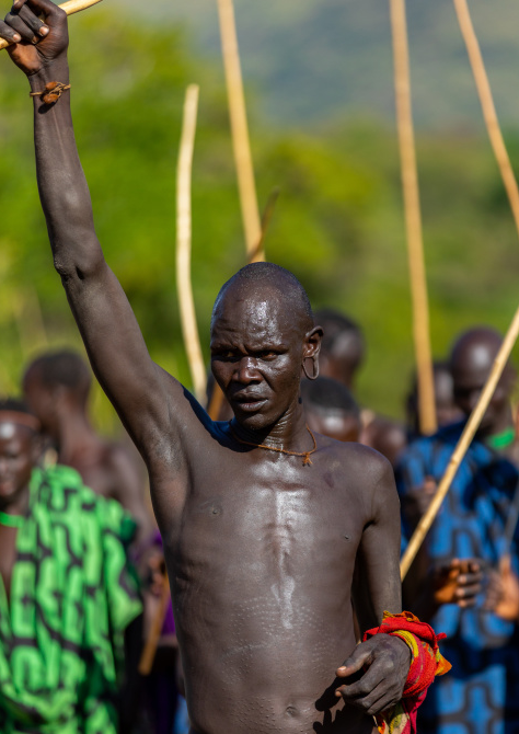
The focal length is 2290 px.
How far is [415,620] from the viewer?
5.16 meters

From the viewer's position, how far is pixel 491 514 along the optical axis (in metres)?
9.83

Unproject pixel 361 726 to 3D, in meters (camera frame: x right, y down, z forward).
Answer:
(0.23, 0.82, 5.23)

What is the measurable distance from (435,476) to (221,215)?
145 ft

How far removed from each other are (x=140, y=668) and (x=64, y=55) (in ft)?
16.8

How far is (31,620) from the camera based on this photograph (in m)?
9.13

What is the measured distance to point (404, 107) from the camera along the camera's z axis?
31.7 ft

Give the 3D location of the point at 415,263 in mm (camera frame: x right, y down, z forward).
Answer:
(697, -462, 10233)

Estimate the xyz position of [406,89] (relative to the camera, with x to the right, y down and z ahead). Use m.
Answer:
(0.62, -1.17, 9.62)

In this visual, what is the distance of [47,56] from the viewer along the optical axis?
4.81 m

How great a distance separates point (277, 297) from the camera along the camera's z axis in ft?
16.8

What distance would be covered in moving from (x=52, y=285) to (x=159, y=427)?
39.6 meters

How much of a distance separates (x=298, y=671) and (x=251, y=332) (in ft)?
2.46

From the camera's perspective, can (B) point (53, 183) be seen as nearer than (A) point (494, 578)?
Yes

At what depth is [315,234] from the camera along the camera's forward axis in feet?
228

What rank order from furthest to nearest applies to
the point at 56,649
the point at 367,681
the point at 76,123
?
the point at 76,123
the point at 56,649
the point at 367,681

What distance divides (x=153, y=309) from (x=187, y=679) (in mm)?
51243

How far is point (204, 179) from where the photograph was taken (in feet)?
201

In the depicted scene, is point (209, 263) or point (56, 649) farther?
point (209, 263)

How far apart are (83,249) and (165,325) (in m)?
51.7

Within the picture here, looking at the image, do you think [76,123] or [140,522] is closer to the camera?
[140,522]

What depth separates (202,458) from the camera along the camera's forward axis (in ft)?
17.1

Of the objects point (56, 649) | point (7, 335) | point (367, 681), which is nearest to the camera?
point (367, 681)
